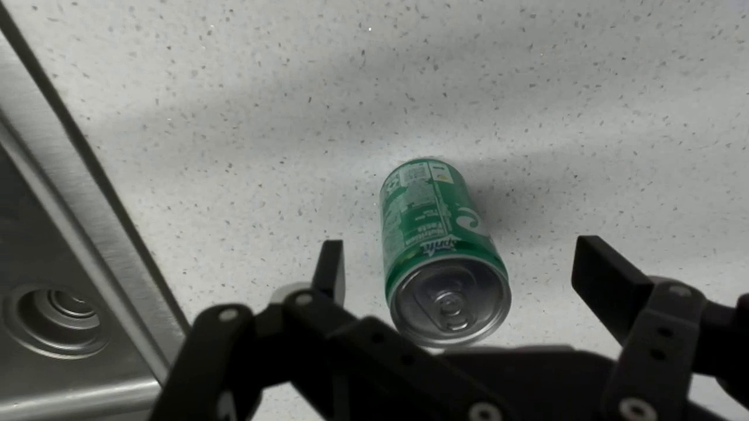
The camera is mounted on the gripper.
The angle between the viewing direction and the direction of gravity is 31 degrees.
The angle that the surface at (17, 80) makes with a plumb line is 88 degrees.
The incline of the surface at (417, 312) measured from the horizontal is 6 degrees.
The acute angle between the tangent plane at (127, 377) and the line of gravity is 67 degrees.
